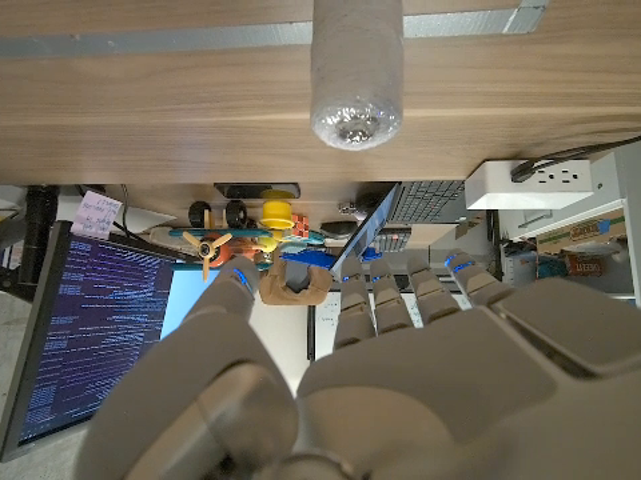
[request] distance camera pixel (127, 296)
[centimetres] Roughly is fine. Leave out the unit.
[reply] 67
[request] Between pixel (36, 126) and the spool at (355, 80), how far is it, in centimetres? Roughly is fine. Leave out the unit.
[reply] 40
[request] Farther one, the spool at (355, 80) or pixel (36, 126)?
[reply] pixel (36, 126)
